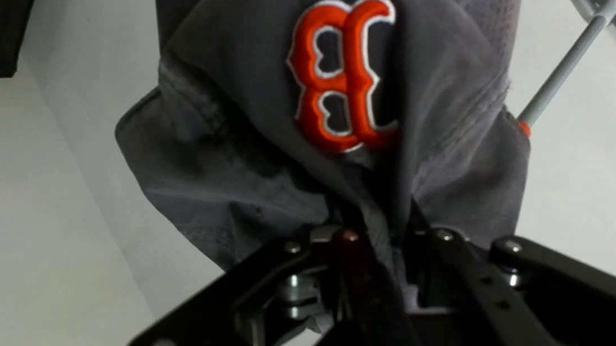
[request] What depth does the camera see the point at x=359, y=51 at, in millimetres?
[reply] 127 mm
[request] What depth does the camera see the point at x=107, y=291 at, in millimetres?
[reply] 1171 mm
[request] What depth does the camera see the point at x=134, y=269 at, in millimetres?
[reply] 1276 mm
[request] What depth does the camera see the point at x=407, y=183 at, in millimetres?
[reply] 131 mm
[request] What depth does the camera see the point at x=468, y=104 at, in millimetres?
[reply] 138 mm
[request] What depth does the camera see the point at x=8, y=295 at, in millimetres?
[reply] 1028 mm
